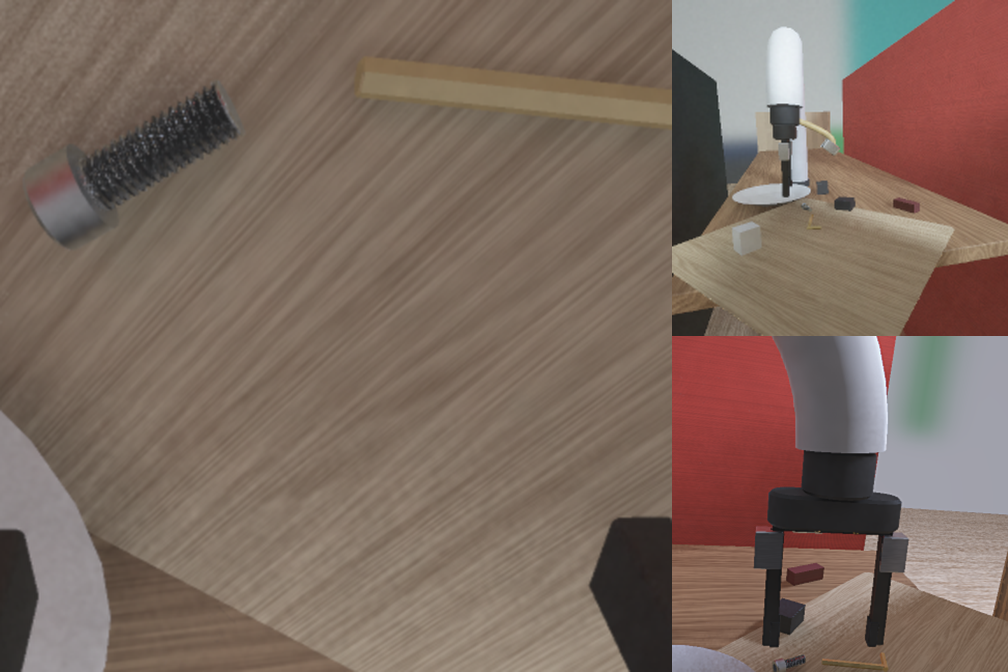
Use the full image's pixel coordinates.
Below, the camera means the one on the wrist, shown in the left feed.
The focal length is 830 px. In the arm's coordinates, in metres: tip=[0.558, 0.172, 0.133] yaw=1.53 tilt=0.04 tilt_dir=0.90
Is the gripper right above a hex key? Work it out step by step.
Hex key: pixel (592, 95)
Where the gripper would land: (279, 341)
Offset right in the picture ≈ 0.051 m
Offset up in the picture ≈ 0.050 m
Picture right, in the arm's axes = (cos(yaw), sin(yaw)) = (cos(1.53), sin(1.53)) = (0.041, 0.999)
Picture up, in the arm's axes = (-sin(yaw), cos(yaw)) = (-0.999, 0.041)
Move = offset right × picture right + offset up × picture up = 0.051 × (0.041, 0.999) + 0.050 × (-0.999, 0.041) = (-0.048, 0.053) m
New position = tip + move = (0.558, 0.172) + (-0.048, 0.053) = (0.510, 0.225) m
Distance to move = √((-0.048)² + 0.053²) = 0.072 m
Lined up (within 0.02 m)? 0.072 ≥ 0.02, so no
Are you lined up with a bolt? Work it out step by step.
Bolt: pixel (125, 167)
Where the gripper would land: (279, 341)
Offset right in the picture ≈ -0.028 m
Offset up in the picture ≈ 0.043 m
Picture right, in the arm's axes = (cos(yaw), sin(yaw)) = (cos(1.53), sin(1.53)) = (0.041, 0.999)
Picture up, in the arm's axes = (-sin(yaw), cos(yaw)) = (-0.999, 0.041)
Move = offset right × picture right + offset up × picture up = -0.028 × (0.041, 0.999) + 0.043 × (-0.999, 0.041) = (-0.044, -0.026) m
New position = tip + move = (0.558, 0.172) + (-0.044, -0.026) = (0.514, 0.146) m
Distance to move = √((-0.044)² + (-0.026)²) = 0.051 m
Lined up (within 0.02 m)? 0.051 ≥ 0.02, so no
